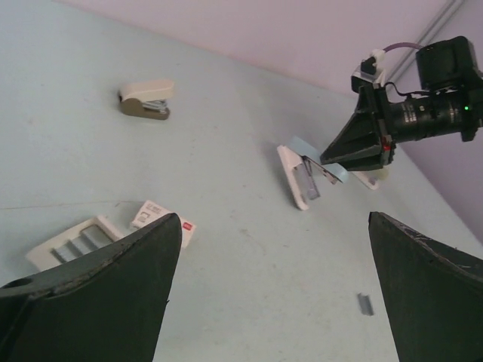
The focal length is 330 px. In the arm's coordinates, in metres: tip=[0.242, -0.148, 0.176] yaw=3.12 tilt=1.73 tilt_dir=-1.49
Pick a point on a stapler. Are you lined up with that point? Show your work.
Stapler: at (143, 96)
Going straight down, the gripper lands at: (162, 357)
Offset right in the picture ≈ -0.111 m
Offset up in the picture ≈ 0.273 m
Picture right, in the arm's axes = (cos(yaw), sin(yaw)) = (cos(3.12), sin(3.12)) = (-1.000, 0.022)
Picture up, in the arm's axes = (-sin(yaw), cos(yaw)) = (-0.022, -1.000)
Move = offset right * picture right + offset up * picture up = -0.111 * (-1.000, 0.022) + 0.273 * (-0.022, -1.000) = (0.105, -0.275) m
New position = tip + move = (0.242, -0.148) + (0.105, -0.275) = (0.347, -0.423) m
Length of the move = sqrt(0.105^2 + (-0.275)^2) = 0.294 m
Lined up (within 0.02 m)? 0.294 >= 0.02, so no
